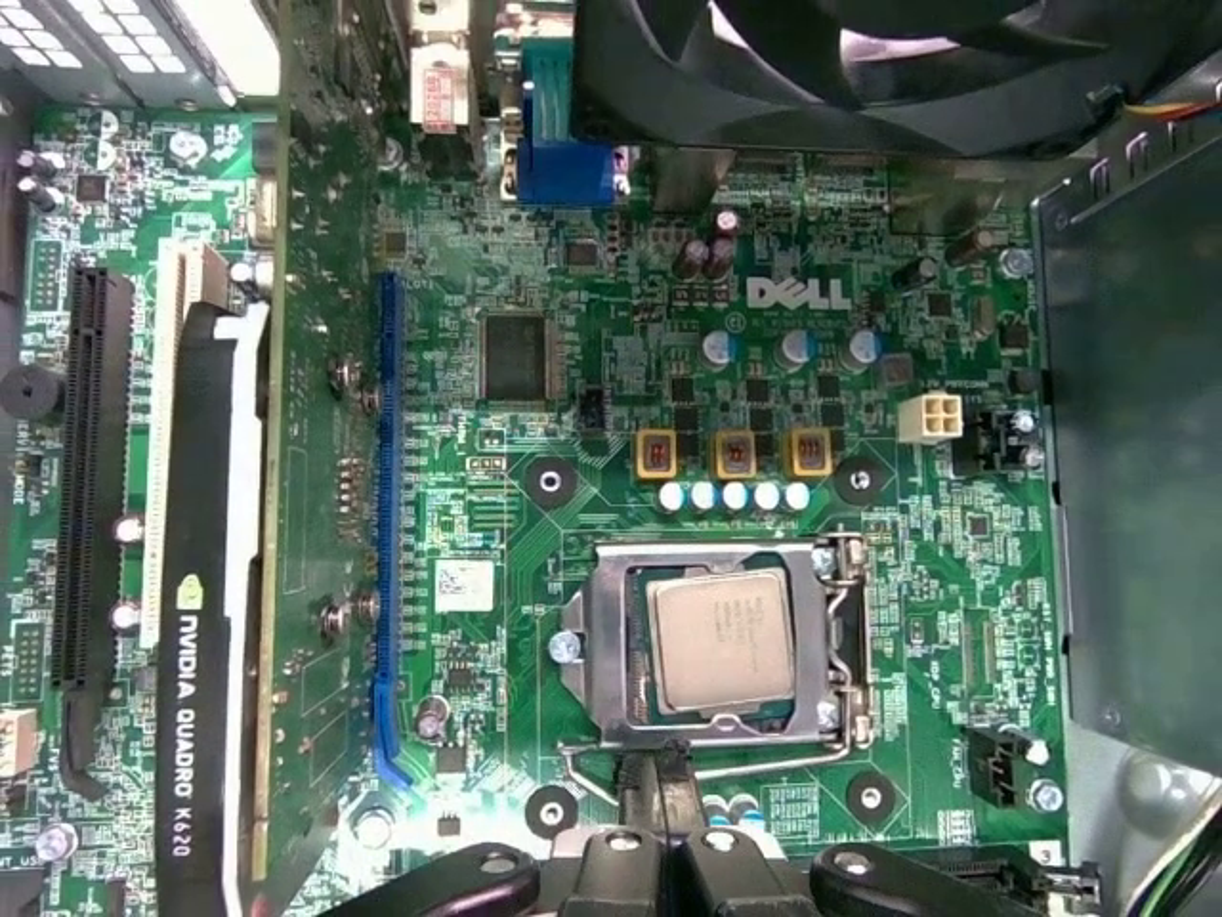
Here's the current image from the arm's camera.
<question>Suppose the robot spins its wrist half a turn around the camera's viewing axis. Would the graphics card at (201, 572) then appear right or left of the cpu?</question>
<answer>Right.</answer>
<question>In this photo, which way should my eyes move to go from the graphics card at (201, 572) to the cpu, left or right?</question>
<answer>Right.</answer>
